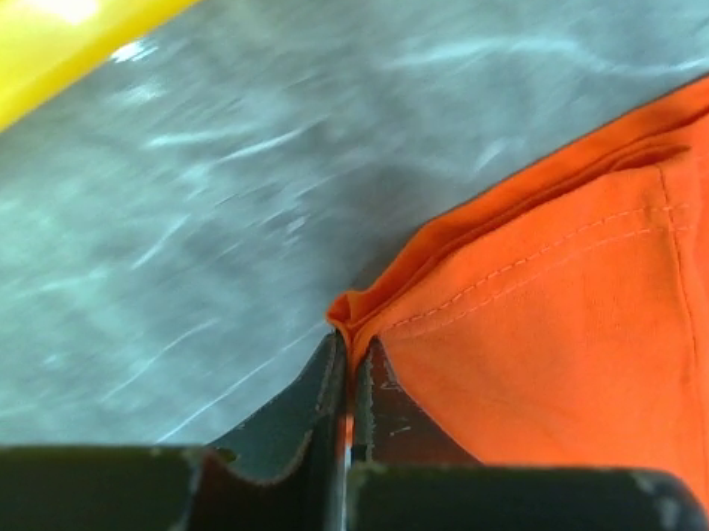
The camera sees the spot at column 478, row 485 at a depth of 3 cm.
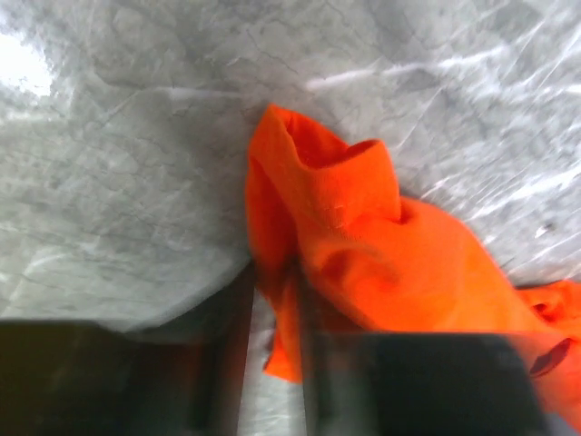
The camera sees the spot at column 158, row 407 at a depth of 6 cm.
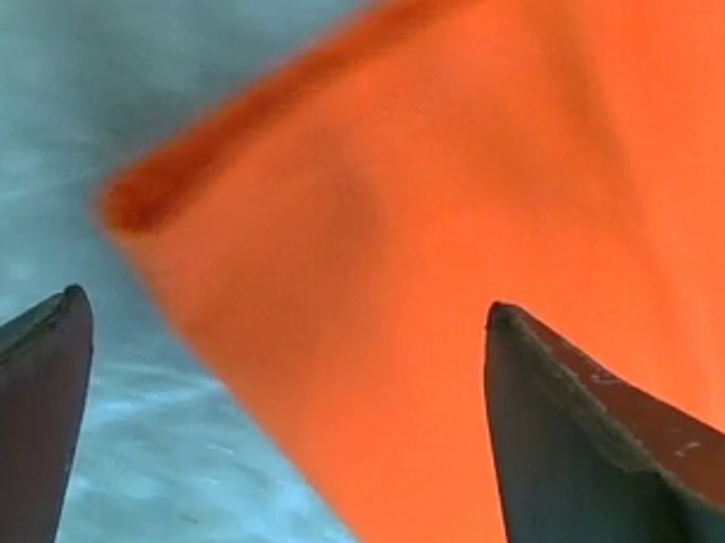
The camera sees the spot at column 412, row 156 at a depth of 21 cm.
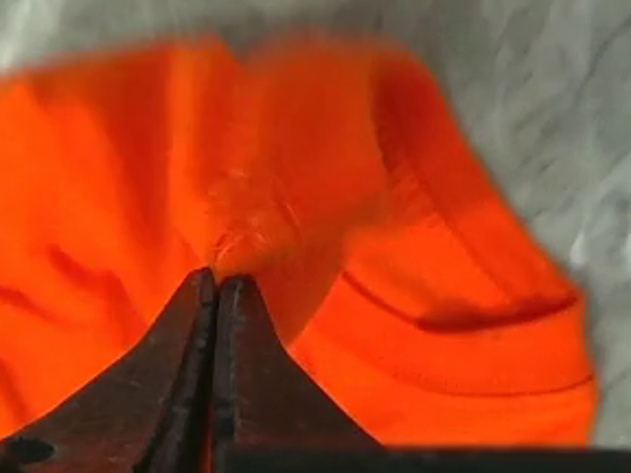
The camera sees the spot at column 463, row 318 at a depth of 26 cm.
